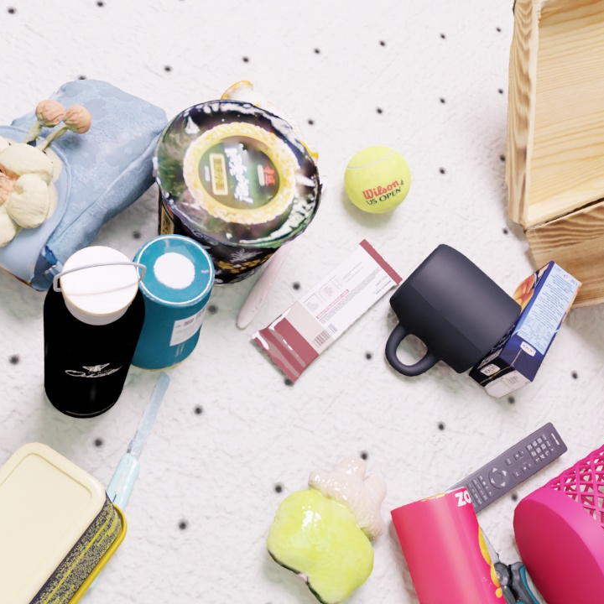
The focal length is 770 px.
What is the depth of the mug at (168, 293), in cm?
60.2
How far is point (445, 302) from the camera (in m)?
0.67
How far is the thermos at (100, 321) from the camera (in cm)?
51.8
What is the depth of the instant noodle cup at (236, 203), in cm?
65.8
